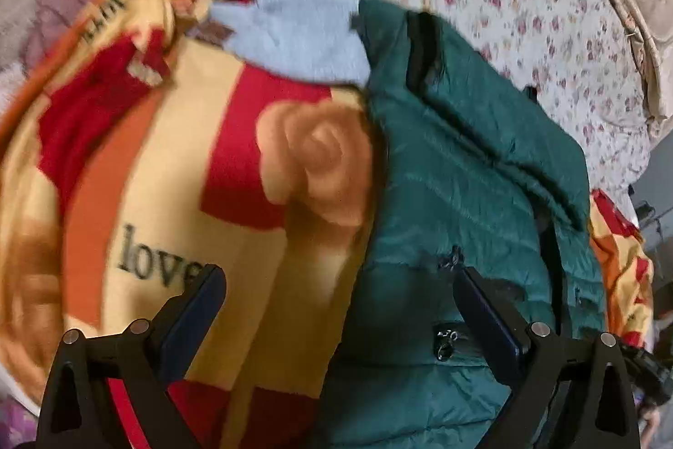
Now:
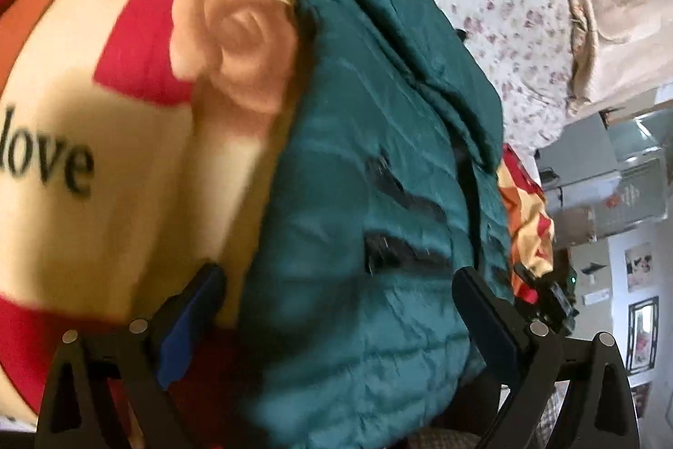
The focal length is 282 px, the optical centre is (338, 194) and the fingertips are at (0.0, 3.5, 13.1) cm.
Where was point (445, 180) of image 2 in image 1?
[525, 255]
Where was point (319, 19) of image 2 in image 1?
[386, 130]
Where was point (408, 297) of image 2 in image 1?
[477, 376]
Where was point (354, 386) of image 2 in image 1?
out of view
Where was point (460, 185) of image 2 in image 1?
[542, 256]
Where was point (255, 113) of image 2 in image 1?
[340, 227]
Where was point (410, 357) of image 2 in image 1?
[475, 427]
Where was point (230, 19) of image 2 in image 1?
[310, 138]
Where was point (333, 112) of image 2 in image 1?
[402, 227]
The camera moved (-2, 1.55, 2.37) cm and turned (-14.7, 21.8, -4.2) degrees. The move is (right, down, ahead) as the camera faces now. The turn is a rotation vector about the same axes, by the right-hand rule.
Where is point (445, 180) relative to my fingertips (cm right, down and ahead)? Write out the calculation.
Match in image 1: (525, 255)
Lens distortion: too large to triangulate
Estimated depth: about 23.8 cm
Right of the camera: about 9.5 cm
Down from the camera: about -1.3 cm
From the fingertips = (right, down, depth) - fingertips = (9.5, -1.3, 23.8) - (0.0, 3.5, 13.1) = (9.5, -4.8, 10.7) cm
Would the fingertips close on that exact spot? no
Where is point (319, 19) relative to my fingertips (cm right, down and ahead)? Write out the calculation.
Match in image 1: (386, 130)
Lens distortion: too large to triangulate
Estimated depth: about 14.7 cm
Right of the camera: about -1.2 cm
Down from the camera: about -10.6 cm
From the fingertips = (right, down, depth) - fingertips = (-1.2, -10.6, 14.7) - (0.0, 3.5, 13.1) = (-1.2, -14.1, 1.6) cm
Would the fingertips close on that exact spot? no
